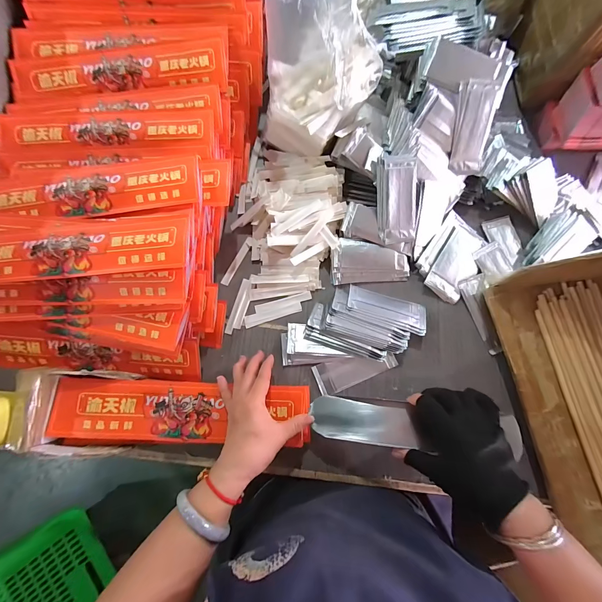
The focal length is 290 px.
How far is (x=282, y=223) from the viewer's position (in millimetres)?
453

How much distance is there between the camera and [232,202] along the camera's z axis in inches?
19.85

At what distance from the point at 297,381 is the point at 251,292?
0.16 m

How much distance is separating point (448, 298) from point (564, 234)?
20.9cm

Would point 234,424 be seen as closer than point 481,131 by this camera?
Yes

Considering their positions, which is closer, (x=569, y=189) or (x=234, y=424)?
(x=234, y=424)

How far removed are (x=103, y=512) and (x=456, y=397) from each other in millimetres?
1188

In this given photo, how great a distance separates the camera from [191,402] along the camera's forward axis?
398 mm

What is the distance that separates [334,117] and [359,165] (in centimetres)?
7.7

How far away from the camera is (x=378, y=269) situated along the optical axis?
0.47m

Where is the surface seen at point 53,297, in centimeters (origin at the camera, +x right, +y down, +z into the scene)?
(-33.1, -0.4, 38.9)

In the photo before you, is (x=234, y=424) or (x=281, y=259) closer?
(x=234, y=424)

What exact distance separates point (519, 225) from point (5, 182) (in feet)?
2.66

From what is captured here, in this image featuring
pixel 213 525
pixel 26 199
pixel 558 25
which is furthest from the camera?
pixel 558 25

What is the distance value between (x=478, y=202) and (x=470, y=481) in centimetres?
43.3

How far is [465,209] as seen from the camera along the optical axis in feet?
1.67

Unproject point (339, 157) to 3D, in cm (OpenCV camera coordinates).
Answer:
(6.1, -23.1, 46.5)

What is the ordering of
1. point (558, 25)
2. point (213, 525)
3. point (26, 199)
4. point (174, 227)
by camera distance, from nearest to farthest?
point (213, 525)
point (174, 227)
point (26, 199)
point (558, 25)

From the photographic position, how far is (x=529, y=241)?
0.48 m

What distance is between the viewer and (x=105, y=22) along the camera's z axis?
17.07 inches

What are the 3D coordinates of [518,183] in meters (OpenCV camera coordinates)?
(0.347, -0.187, 0.462)

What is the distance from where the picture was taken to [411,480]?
40.4cm

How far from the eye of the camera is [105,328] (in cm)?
40.3
